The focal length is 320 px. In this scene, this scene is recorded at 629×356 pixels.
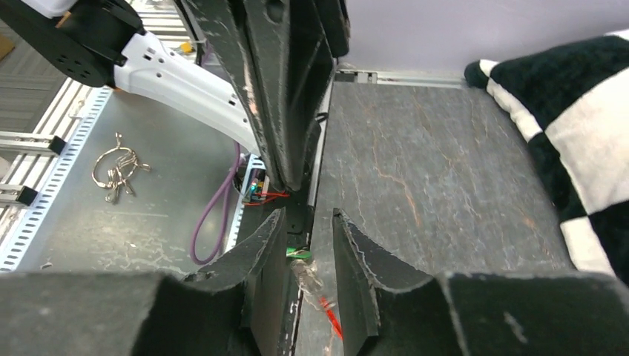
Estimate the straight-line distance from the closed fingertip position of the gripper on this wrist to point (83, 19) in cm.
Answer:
33.9

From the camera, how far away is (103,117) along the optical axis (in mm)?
645

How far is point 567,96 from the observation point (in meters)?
0.454

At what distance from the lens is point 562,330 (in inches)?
1.18

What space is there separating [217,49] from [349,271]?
4.28 inches

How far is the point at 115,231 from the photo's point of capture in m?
0.530

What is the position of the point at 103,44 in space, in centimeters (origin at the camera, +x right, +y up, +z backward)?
(-21.8, 14.1, -33.1)

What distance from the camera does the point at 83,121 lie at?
64.5cm

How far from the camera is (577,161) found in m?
0.445

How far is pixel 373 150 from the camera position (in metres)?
0.571

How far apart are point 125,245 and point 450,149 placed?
1.869 ft

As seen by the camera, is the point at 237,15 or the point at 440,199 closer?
the point at 237,15

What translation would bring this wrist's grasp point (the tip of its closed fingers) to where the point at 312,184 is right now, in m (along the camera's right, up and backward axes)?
(0.001, 0.008, -0.397)

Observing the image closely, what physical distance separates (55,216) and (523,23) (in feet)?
2.935

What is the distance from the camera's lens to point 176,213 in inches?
21.16

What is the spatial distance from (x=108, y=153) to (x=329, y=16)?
59.6 centimetres

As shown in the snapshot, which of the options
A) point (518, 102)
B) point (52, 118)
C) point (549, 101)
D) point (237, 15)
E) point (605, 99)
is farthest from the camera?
point (52, 118)

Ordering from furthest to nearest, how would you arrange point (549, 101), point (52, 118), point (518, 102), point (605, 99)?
point (52, 118) → point (518, 102) → point (549, 101) → point (605, 99)

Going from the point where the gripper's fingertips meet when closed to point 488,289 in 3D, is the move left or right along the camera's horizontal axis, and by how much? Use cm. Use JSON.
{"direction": "right", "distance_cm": 1.9}

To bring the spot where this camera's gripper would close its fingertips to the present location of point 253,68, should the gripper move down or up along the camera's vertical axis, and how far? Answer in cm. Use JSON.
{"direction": "up", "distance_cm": 6.5}

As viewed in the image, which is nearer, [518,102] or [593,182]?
[593,182]

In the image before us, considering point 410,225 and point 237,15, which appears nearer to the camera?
point 237,15

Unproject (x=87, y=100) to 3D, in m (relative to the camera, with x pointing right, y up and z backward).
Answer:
(-0.476, 0.166, -0.670)

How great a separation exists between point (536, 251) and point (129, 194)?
0.664 m

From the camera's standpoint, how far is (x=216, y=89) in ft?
1.279

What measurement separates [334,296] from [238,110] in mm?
290

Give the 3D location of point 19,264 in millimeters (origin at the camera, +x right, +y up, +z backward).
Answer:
(-476, -138, -516)
